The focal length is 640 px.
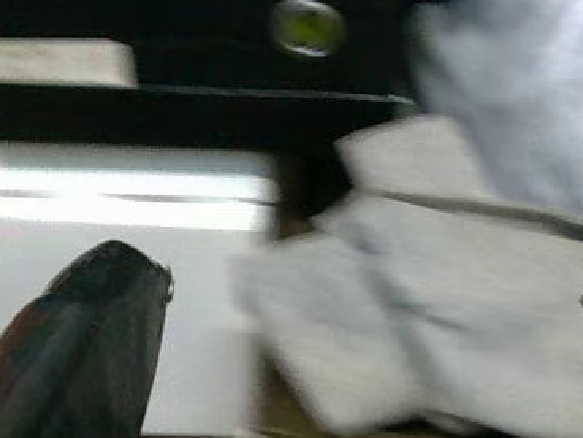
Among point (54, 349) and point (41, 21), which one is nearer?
point (54, 349)

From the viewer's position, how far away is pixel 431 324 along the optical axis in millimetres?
209

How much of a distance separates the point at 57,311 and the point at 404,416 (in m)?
0.161

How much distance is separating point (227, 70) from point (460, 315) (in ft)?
0.468

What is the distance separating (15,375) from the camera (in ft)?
0.210

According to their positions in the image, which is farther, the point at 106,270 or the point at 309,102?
the point at 309,102

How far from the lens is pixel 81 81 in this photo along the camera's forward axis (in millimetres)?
283

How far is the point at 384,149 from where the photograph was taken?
276 mm

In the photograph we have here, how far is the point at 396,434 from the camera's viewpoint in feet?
0.697

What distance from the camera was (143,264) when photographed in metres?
0.094

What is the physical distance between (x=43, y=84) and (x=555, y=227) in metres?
0.219

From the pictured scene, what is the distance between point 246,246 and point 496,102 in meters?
0.136

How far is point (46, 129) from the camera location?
0.969ft

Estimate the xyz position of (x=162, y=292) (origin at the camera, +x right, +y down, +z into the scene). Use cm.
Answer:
(-2.0, 1.2, 10.1)

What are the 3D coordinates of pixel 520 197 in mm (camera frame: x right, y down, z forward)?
(101, -9, 280)

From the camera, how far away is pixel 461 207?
24.9 cm

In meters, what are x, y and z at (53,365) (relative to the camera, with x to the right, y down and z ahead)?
(-0.024, 0.015, 0.066)

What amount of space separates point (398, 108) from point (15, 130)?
170 mm

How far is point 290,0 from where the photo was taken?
262 mm

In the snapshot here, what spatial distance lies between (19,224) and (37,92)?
0.061 metres

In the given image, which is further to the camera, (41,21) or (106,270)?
(41,21)
